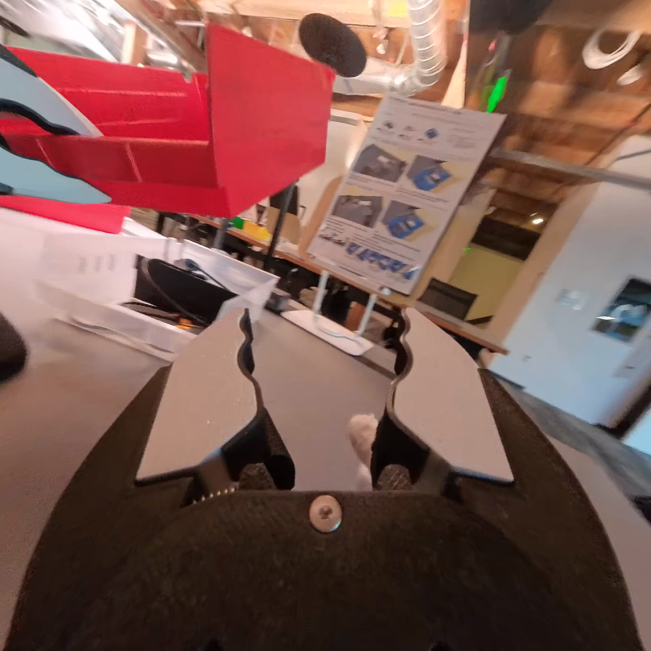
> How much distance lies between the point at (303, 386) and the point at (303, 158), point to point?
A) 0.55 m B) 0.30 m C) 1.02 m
B) 0.30 m
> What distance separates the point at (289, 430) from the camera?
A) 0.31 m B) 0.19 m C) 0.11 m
A) 0.31 m
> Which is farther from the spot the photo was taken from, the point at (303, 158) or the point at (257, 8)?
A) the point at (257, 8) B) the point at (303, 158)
A) the point at (257, 8)
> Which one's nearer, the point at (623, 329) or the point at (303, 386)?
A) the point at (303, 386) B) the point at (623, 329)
A) the point at (303, 386)
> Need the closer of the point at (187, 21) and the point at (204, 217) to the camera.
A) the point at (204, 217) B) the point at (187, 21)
A) the point at (204, 217)
